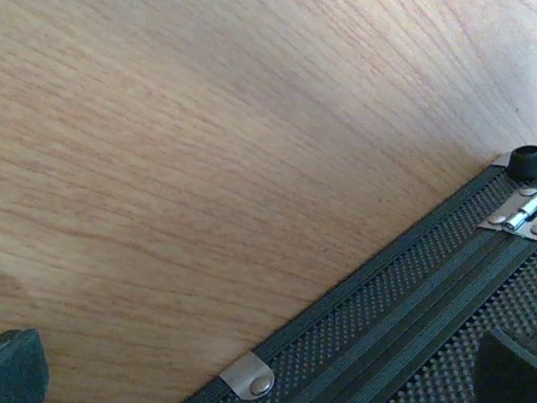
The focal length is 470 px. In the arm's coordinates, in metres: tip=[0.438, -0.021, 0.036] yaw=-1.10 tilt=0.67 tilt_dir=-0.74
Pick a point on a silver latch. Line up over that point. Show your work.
Silver latch: at (250, 377)
Spot straight below the gripper: (182, 302)
Error right in the image ≈ 0.014 m
Error up in the image ≈ -0.022 m
Image right, in the arm's axes = (cos(yaw), sin(yaw)) = (cos(-1.10), sin(-1.10)) = (0.454, -0.891)
Image up, in the arm's axes = (-sin(yaw), cos(yaw)) = (0.891, 0.454)
Move = error right * image right + error up * image up = 0.014 * (0.454, -0.891) + (-0.022) * (0.891, 0.454) = (-0.013, -0.022) m
New position = tip + move = (0.438, -0.021) + (-0.013, -0.022) = (0.425, -0.043) m
Distance to move = sqrt((-0.013)^2 + (-0.022)^2) = 0.026 m
Lined up before moving (within 0.02 m)? 0.026 >= 0.02, so no
